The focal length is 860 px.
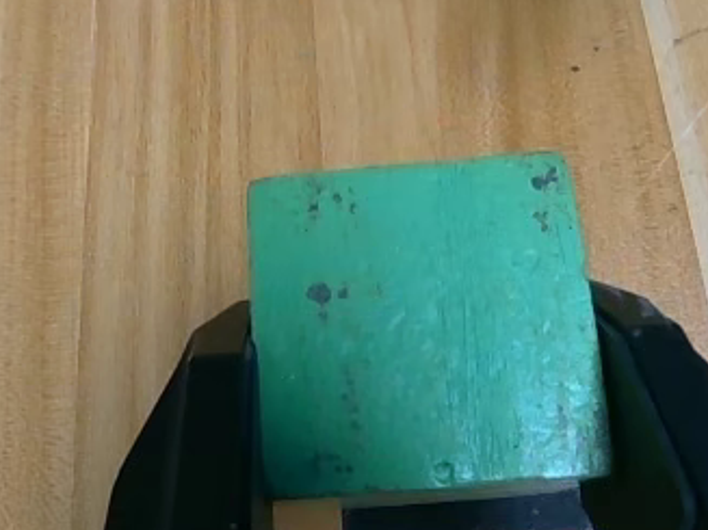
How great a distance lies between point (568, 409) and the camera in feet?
0.325

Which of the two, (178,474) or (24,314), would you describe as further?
(24,314)

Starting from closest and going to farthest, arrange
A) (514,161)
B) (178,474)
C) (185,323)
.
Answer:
(178,474)
(514,161)
(185,323)

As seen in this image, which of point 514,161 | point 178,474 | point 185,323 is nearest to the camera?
point 178,474

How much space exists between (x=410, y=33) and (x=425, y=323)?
0.444 feet

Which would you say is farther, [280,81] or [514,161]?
[280,81]

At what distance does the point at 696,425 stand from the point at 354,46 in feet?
0.508

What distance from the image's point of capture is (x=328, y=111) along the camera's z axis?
0.214 meters

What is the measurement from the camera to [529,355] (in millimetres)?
101

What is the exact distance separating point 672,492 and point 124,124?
0.171 metres

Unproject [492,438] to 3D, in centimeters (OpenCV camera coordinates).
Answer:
(1.6, 2.0, 9.8)

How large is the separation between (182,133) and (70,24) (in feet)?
0.160

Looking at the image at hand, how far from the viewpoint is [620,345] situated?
10.0cm

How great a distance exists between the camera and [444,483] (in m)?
0.097

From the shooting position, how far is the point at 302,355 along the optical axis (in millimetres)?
102

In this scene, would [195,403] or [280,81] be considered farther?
[280,81]

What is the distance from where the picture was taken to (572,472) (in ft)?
0.319

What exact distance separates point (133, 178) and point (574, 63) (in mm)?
112

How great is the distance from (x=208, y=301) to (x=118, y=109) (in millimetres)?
60

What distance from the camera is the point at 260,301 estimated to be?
0.104 metres

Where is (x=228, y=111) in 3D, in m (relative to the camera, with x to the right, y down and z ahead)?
(-0.032, -0.039, 0.216)

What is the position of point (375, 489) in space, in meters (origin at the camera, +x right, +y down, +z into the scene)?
(0.002, 0.026, 0.097)

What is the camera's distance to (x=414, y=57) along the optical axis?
0.716ft
